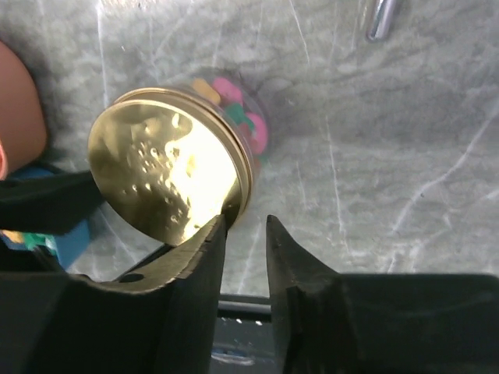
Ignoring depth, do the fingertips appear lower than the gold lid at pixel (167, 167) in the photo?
yes
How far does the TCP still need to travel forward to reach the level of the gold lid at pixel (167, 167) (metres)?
roughly 0.016 metres
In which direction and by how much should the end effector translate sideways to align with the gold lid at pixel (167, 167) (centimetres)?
left by 3.6 centimetres
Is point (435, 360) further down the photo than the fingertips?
yes
